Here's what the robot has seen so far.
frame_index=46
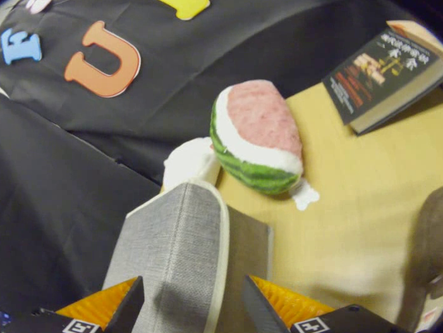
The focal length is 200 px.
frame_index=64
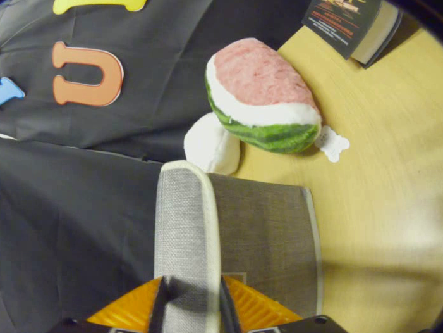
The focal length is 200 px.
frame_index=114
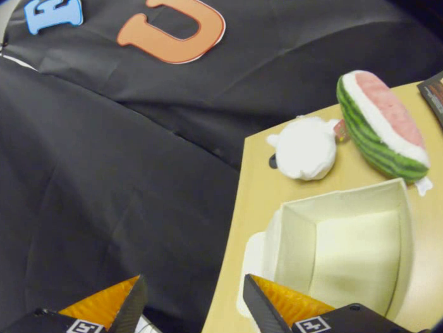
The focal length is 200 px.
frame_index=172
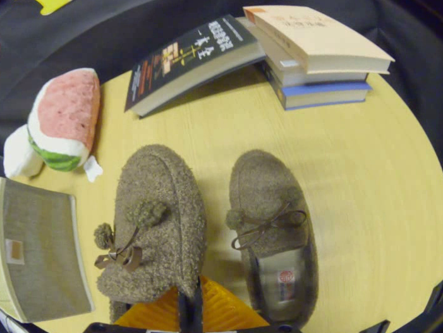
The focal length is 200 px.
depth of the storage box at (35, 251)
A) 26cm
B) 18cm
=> B
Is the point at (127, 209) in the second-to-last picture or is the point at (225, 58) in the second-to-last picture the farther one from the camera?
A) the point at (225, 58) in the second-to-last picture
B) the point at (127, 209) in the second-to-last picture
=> B
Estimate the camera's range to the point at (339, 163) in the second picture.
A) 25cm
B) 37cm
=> A
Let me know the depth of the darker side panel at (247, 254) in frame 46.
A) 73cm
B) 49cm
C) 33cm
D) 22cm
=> D
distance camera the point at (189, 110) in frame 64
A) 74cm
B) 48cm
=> A
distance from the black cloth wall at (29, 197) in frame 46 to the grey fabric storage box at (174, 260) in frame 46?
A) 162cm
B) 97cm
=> B
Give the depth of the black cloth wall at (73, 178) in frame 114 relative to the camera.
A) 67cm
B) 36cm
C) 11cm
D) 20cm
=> A
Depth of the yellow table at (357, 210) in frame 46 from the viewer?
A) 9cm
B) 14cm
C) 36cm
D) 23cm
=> D
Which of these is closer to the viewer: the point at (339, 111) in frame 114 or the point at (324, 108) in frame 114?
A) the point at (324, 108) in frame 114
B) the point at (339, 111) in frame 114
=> B
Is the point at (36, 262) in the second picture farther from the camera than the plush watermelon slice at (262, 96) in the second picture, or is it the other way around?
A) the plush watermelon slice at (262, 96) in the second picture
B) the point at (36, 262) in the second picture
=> B
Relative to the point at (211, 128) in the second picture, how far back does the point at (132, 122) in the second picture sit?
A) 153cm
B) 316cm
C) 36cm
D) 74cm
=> C
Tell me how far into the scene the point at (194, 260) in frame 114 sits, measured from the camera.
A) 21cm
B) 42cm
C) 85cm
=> C
